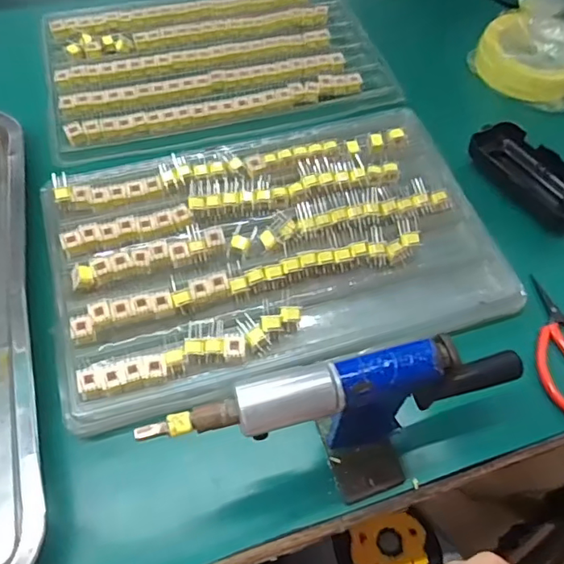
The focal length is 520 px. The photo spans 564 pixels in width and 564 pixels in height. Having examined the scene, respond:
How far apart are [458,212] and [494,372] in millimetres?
161

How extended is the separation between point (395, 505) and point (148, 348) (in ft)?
0.609

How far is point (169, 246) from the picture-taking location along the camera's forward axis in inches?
15.00

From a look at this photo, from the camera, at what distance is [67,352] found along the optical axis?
346mm

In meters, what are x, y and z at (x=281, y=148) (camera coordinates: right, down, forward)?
(0.000, -0.112, 0.440)

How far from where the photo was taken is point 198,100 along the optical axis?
1.565 feet

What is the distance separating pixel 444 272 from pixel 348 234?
7.9cm

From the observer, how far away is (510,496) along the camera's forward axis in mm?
948

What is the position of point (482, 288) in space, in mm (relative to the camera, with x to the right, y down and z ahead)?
(150, 5, 386)

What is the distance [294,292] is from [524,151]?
0.255 m

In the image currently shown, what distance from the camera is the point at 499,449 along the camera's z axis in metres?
0.374

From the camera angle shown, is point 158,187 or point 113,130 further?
point 113,130

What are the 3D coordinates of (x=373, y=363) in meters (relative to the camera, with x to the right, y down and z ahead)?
(0.042, 0.037, 0.235)

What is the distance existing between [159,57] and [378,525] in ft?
1.570

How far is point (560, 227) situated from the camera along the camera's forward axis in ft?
1.408

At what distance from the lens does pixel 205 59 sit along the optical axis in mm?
506

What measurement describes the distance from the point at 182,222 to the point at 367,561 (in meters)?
0.327

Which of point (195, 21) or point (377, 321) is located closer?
point (377, 321)

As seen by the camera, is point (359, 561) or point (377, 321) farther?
point (359, 561)

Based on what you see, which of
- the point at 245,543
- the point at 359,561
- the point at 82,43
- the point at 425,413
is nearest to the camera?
the point at 245,543

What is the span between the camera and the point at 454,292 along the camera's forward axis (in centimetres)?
38.4

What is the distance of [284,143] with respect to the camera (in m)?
0.448

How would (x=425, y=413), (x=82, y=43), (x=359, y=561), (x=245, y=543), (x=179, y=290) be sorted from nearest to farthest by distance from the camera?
(x=245, y=543), (x=179, y=290), (x=425, y=413), (x=359, y=561), (x=82, y=43)
